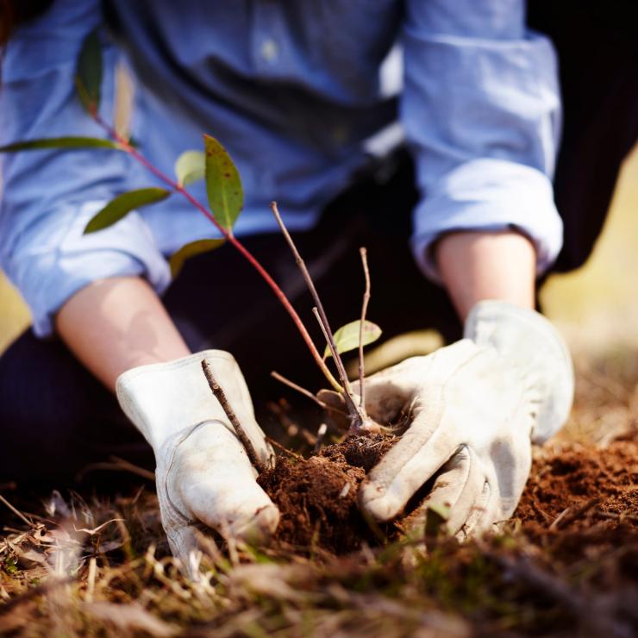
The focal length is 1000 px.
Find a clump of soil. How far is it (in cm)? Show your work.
Location: (325, 494)
Edge pixels: (284, 544), (378, 434)
Apparent size = √((378 − 284)² + (544 − 434)²) = 145 px
Real size ≈ 9.6 cm
Depth = focal length × real size / apparent size = 1000 × 9.6 / 145 = 66.2 cm
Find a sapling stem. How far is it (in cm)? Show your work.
Location: (228, 238)
Edge pixels: (91, 111), (340, 390)
Apparent size = √((340 − 91)² + (390 − 111)²) = 374 px
Real size ≈ 27.5 cm
Depth = focal length × real size / apparent size = 1000 × 27.5 / 374 = 73.5 cm
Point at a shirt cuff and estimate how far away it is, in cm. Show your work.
Location: (84, 260)
Edge pixels: (15, 283), (153, 238)
Apparent size = √((153 − 15)² + (283 − 238)²) = 145 px
Real size ≈ 13.2 cm
Depth = focal length × real size / apparent size = 1000 × 13.2 / 145 = 91.0 cm
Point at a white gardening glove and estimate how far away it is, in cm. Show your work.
Location: (470, 418)
Edge pixels: (387, 520), (546, 320)
Apparent size = √((546 − 387)² + (520 − 320)²) = 256 px
Real size ≈ 19.1 cm
Depth = focal length × real size / apparent size = 1000 × 19.1 / 256 = 74.6 cm
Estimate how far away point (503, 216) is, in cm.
87.2
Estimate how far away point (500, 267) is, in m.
0.87
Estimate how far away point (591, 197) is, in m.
1.06
